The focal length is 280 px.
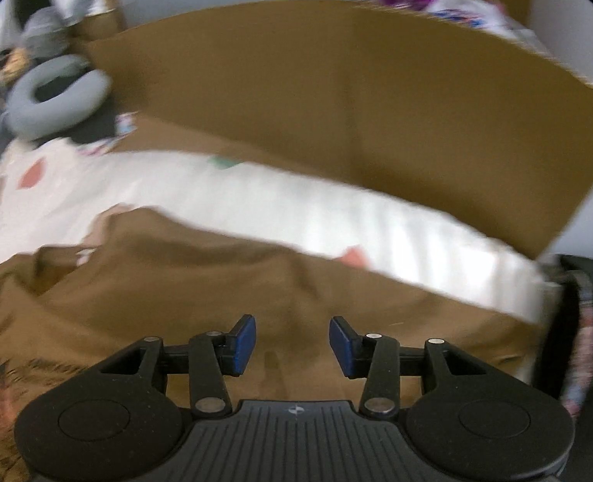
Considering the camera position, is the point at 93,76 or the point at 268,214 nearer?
the point at 268,214

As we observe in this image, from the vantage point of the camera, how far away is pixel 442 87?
0.645ft

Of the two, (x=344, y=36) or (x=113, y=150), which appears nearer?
(x=344, y=36)

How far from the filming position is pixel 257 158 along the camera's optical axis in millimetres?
326

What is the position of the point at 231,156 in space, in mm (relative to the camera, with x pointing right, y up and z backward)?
(-78, 102, -328)

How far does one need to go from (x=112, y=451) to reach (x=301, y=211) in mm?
237

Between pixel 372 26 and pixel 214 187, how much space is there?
0.23 metres

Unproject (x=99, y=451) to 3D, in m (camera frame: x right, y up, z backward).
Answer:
(-0.036, -0.038, -0.032)

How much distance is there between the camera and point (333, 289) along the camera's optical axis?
0.668 ft

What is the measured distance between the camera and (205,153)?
13.21 inches

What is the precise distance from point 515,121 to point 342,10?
7.03 inches

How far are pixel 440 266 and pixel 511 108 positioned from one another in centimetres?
14.7

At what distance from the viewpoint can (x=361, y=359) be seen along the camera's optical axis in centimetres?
8.9

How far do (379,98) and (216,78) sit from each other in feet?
0.68

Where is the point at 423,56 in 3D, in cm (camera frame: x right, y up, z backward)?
(10.7, 15.6, -18.6)

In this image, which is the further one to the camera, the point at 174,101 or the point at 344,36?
the point at 174,101

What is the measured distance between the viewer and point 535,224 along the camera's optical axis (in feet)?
0.69

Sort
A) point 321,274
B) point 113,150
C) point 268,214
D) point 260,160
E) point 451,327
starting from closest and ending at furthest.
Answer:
point 451,327 < point 321,274 < point 268,214 < point 260,160 < point 113,150

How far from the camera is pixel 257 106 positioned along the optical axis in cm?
32.4

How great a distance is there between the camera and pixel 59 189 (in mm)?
335

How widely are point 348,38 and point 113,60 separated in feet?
1.16

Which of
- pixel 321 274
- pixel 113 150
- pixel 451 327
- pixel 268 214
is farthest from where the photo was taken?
pixel 113 150

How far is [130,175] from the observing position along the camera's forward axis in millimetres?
324
